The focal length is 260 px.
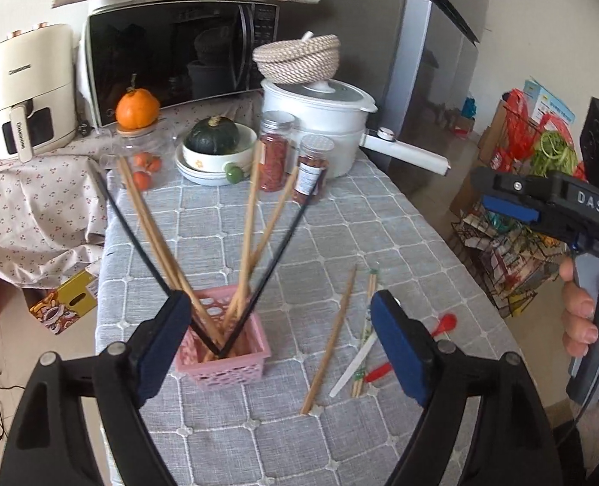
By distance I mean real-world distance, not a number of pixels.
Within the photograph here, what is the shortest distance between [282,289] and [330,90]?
39.5cm

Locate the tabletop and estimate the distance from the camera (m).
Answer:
(378, 229), 0.472 m

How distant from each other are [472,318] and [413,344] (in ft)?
1.238

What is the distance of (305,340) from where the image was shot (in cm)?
31.0

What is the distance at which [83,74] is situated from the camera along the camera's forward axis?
304mm

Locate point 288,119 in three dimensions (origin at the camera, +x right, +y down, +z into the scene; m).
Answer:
(-0.016, -0.208, 0.411)

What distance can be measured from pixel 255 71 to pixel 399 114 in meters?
0.383

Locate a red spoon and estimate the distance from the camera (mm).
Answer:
(442, 326), 338 mm

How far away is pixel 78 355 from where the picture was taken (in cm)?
45.5

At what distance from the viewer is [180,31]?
362 millimetres

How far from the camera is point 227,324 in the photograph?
237 millimetres

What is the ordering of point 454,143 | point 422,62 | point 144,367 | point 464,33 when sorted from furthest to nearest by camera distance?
point 454,143 → point 464,33 → point 422,62 → point 144,367

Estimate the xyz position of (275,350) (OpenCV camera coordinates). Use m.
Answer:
(-0.027, 0.128, 0.295)

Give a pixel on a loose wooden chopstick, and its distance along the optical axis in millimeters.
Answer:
[330, 341], 312 millimeters

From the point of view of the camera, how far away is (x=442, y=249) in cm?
45.6

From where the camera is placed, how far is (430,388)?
6.5 cm

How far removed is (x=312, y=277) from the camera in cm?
37.9

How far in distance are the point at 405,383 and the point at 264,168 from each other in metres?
0.439

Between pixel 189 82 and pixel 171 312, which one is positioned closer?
pixel 171 312

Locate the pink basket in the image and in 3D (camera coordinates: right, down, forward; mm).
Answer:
(229, 363), at (-54, 97, 190)

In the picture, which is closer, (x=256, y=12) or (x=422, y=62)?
(x=256, y=12)
